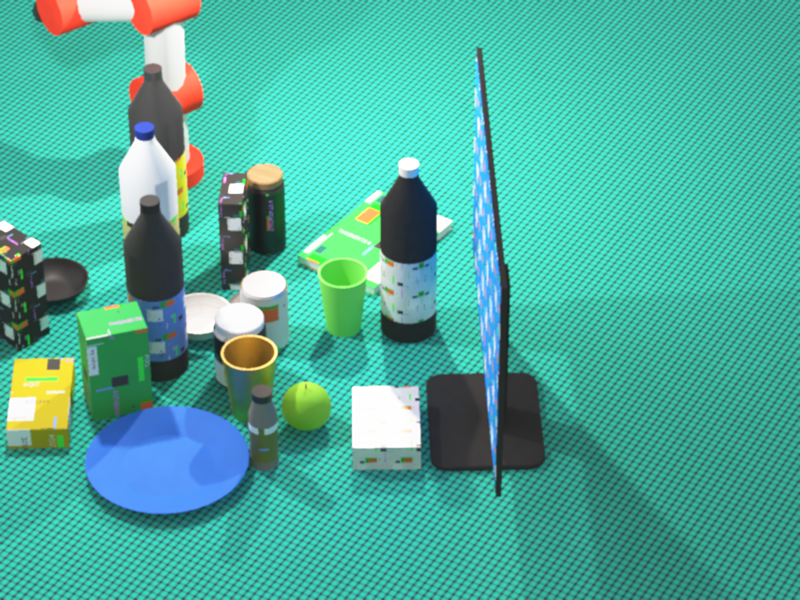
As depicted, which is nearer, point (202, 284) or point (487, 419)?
point (487, 419)

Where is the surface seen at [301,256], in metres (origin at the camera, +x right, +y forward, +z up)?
(-0.159, 4.442, 0.070)

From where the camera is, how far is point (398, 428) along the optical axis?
159.77 inches

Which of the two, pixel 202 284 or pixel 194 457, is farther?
pixel 202 284

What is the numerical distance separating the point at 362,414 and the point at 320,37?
1.12 meters

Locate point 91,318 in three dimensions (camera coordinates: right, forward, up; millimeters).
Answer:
(-459, 4082, -28)

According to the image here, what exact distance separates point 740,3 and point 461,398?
4.197 ft

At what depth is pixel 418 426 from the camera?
4.06 meters

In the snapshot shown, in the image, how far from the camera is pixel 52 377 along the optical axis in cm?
416.2

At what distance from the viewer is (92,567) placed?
388.5 cm

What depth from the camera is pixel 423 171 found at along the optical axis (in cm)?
466.0

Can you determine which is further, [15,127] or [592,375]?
[15,127]

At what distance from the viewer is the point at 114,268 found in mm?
4443

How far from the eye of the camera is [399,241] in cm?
417.0

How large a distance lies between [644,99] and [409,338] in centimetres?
80.7

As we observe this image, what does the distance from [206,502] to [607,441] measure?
611 millimetres

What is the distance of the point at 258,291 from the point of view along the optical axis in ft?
13.82
